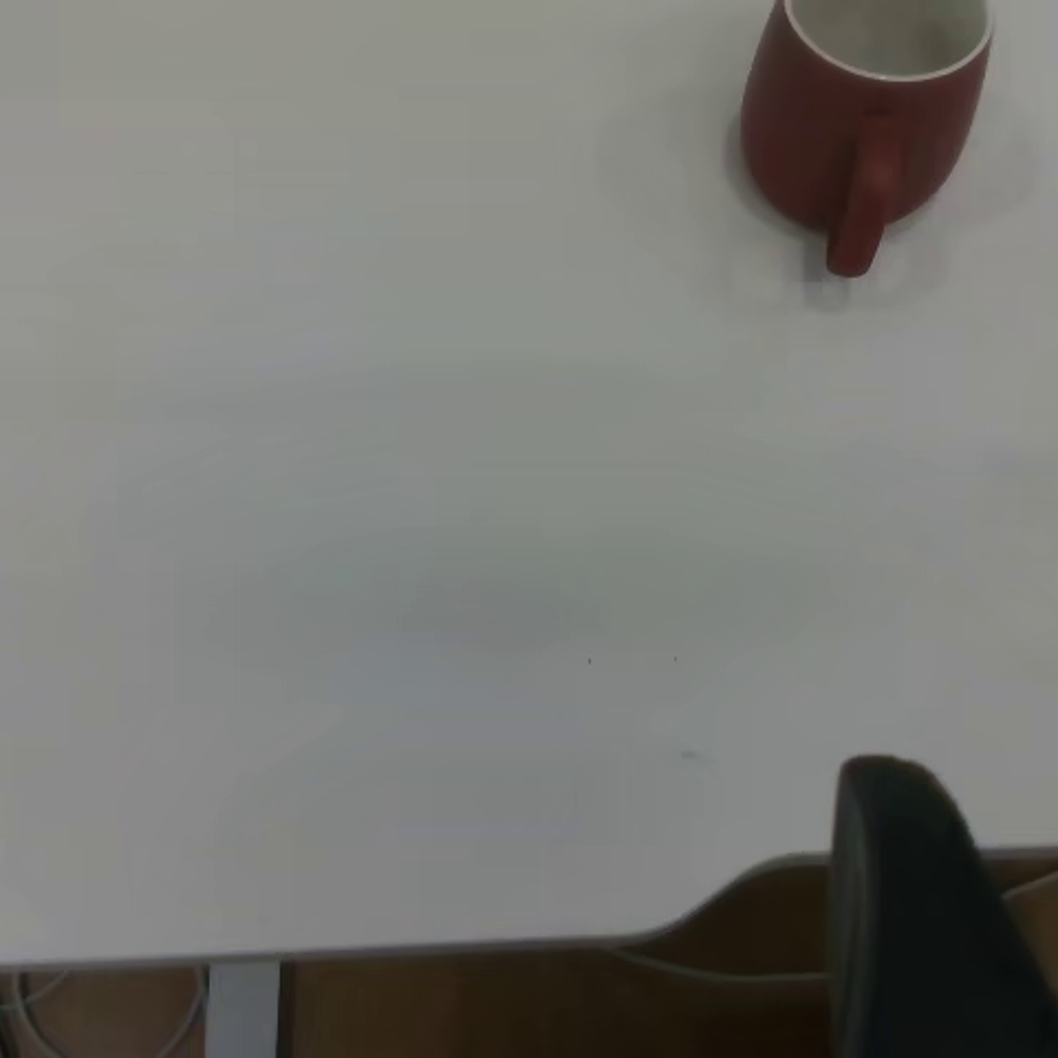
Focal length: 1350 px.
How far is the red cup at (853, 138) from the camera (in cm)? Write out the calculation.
Actual size ≈ 9.2 cm
Edges: (741, 138), (966, 138)
Size in the image = 966 - 741 = 225 px
Depth = focal length · actual size / size in the image = 1350 · 9.2 / 225 = 55.2 cm
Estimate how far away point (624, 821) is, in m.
0.467
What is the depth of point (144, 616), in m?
0.497
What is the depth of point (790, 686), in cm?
49.0
